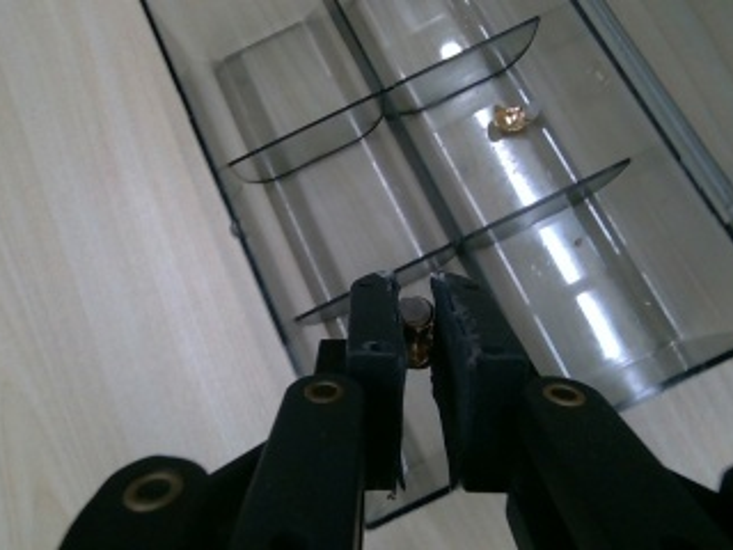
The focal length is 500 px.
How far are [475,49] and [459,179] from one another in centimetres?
4.5

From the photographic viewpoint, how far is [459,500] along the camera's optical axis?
0.167m

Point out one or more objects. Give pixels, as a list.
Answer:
- clear plastic organiser box (257, 244)

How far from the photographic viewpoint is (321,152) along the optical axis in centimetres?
18.9

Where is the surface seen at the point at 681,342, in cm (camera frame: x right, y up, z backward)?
(10.8, -2.3, -17.1)

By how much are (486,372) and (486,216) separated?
4.76 inches

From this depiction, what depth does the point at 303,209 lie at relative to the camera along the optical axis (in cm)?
19.0

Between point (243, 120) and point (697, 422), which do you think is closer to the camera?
point (697, 422)

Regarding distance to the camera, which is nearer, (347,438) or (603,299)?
(347,438)

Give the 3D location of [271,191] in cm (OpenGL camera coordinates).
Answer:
(-3.7, 3.2, -19.3)

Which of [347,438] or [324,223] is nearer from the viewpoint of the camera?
[347,438]

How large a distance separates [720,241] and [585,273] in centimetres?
4.8

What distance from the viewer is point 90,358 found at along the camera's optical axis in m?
0.187

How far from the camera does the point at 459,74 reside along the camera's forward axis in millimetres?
181

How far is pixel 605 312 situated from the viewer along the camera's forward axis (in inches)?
6.86

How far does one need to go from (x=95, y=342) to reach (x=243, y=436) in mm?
69

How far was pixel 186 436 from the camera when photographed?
17.8cm

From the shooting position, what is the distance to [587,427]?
6.2cm
